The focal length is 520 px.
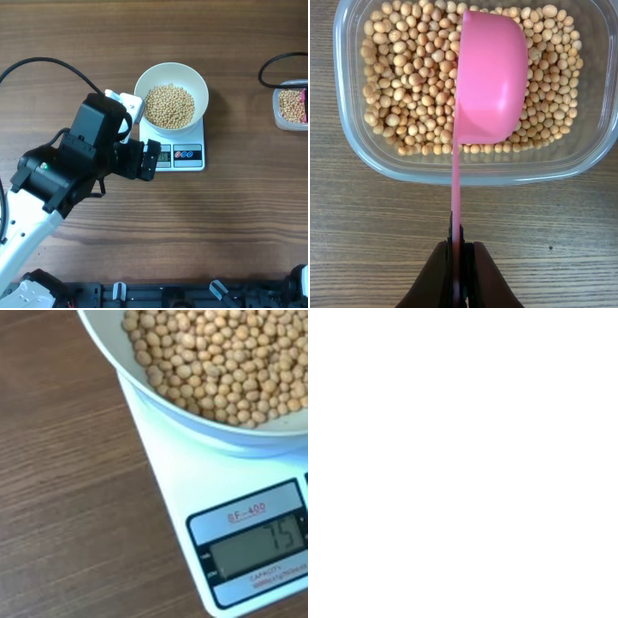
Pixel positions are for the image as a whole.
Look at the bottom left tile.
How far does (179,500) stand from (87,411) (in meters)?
0.081

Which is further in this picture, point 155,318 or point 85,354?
point 85,354

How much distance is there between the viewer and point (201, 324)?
10.99 inches

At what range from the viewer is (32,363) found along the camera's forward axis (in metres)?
0.338

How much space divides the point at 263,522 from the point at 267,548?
0.58 inches

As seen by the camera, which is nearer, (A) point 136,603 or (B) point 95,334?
(B) point 95,334

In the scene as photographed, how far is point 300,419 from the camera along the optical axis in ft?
0.895

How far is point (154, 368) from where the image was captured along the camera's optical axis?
0.279 metres

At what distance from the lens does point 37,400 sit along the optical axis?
13.09 inches

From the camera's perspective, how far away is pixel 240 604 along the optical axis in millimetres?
282

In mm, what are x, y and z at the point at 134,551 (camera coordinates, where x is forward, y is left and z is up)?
(307, 10, -50)

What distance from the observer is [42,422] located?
329 millimetres

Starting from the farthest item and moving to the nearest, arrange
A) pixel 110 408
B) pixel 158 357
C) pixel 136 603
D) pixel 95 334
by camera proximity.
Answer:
pixel 110 408 → pixel 136 603 → pixel 158 357 → pixel 95 334

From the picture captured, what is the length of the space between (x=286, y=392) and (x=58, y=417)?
134 millimetres

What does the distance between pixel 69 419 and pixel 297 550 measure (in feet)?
0.502

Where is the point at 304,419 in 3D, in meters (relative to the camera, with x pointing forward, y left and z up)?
(0.272, -0.080, 0.025)

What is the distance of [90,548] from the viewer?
309 millimetres
